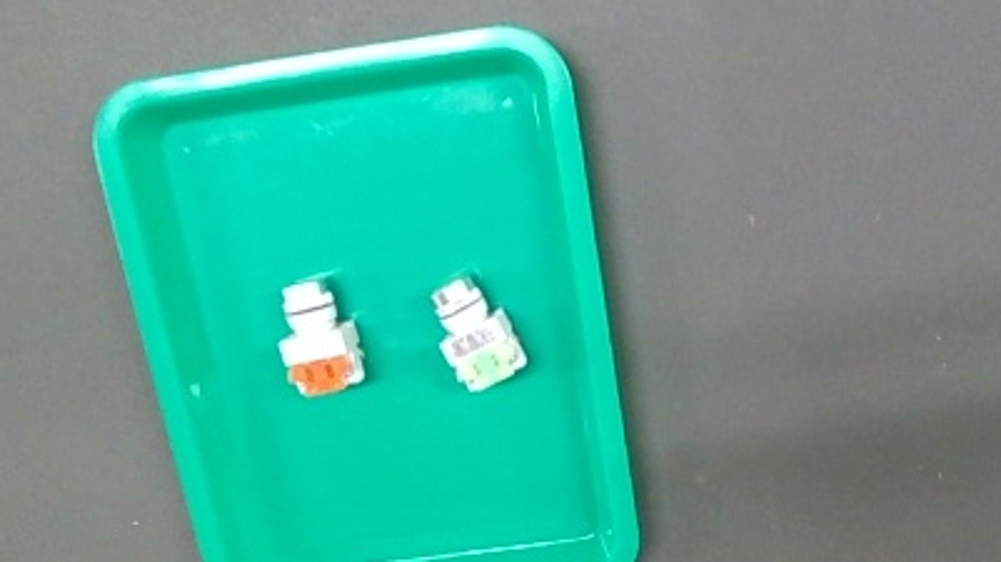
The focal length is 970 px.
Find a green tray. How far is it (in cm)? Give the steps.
Position in the image: (390, 171)
Edges: (151, 369), (603, 300)
Size in pixels = sqrt((603 - 151)^2 + (369 - 300)^2) = 457 px
Actual size ≈ 26.4 cm
Distance = focal length * actual size / size in pixels = 970 * 26.4 / 457 = 56.0 cm
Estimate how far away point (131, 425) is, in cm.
59.3
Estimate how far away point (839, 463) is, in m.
0.59
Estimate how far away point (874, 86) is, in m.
0.54
